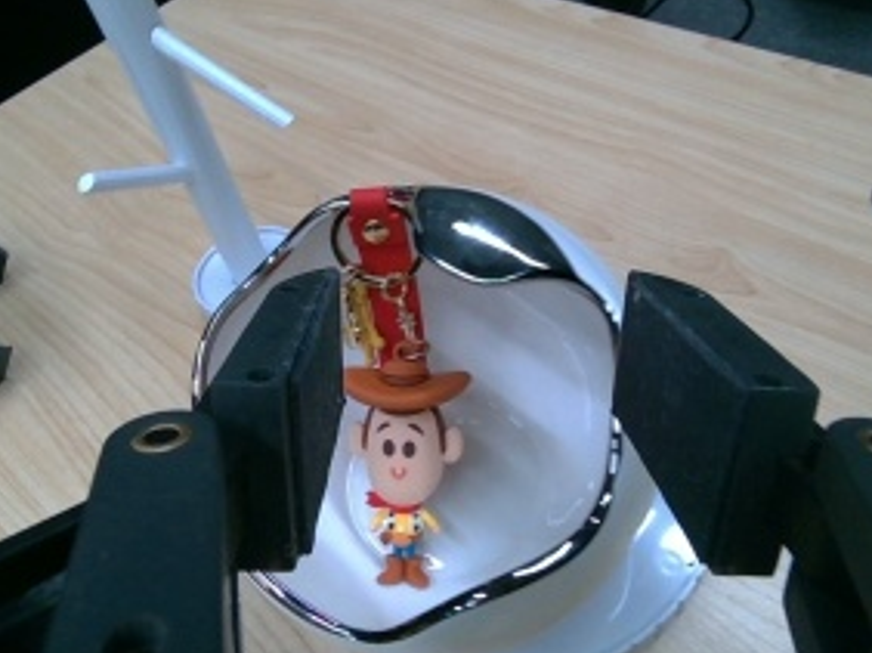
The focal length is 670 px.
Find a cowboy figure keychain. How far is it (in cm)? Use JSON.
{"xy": [406, 441], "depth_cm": 20.0}
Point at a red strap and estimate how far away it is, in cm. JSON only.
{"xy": [388, 258], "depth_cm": 21.2}
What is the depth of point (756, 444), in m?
0.073
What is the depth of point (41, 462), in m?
0.291
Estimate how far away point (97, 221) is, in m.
0.389
